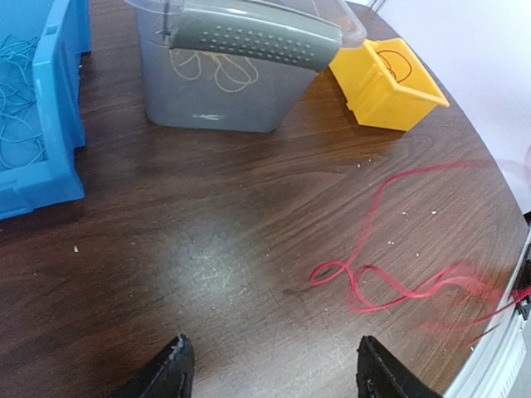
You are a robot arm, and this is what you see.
To tow the yellow bin near <387, 87> further from the centre of the photo, which side of it should the rope be tied to, right or left?
A) right
B) left
A)
If a spotlight crossed the photo starting at the right edge, would it light the yellow bin near <387, 87> before or after lighting the centre?
A) before
B) after
A)
